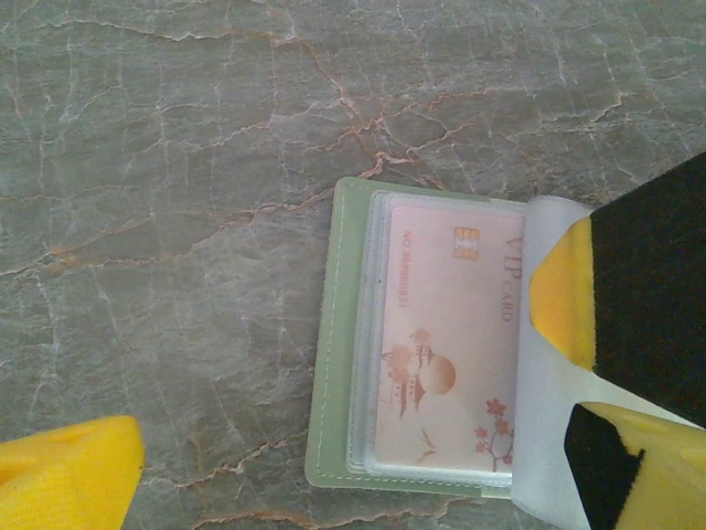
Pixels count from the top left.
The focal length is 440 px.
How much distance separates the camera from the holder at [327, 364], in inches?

6 in

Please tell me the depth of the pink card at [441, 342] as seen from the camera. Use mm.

145 mm

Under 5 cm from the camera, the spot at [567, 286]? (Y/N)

N

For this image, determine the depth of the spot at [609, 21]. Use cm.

19 cm

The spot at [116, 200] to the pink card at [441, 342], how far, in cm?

13 cm

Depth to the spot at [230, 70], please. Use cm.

18 cm

